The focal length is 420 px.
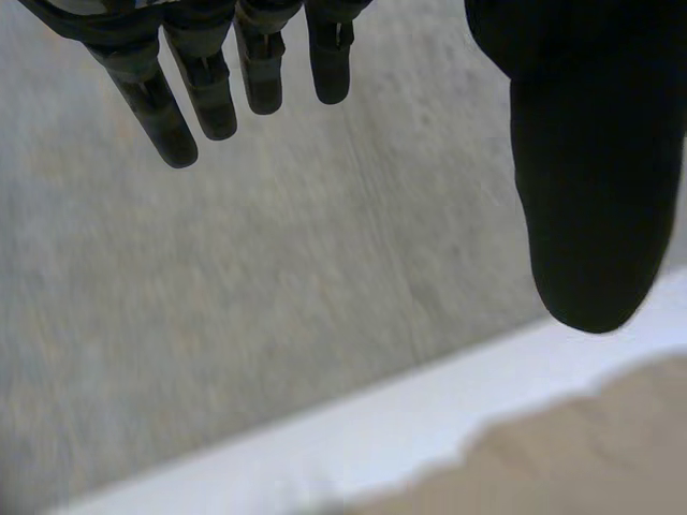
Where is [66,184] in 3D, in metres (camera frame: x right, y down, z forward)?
(-0.351, -0.097, 0.526)

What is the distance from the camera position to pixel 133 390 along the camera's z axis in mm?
540

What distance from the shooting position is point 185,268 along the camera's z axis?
555 mm

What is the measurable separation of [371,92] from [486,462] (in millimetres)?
495

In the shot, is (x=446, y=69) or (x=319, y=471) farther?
(x=446, y=69)

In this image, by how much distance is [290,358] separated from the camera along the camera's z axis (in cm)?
58.2

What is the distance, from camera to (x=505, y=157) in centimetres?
65.5

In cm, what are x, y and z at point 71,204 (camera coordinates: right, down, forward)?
(-34.4, -7.2, 52.7)

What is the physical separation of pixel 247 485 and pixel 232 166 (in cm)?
39.1

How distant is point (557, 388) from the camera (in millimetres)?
460

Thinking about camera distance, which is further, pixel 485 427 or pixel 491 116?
pixel 491 116

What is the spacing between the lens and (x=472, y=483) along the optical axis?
0.36 metres

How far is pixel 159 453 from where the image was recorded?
544mm

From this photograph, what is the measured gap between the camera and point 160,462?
542mm

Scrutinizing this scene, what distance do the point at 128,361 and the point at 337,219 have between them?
0.33 meters

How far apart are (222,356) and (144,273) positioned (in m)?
0.15

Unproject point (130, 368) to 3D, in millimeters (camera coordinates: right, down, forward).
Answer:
(-276, 139, 540)

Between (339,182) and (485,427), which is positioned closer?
(485,427)

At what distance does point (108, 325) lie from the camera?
0.54 m

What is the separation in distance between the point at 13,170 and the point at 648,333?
81.5 cm

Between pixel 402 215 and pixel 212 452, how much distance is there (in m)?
0.41
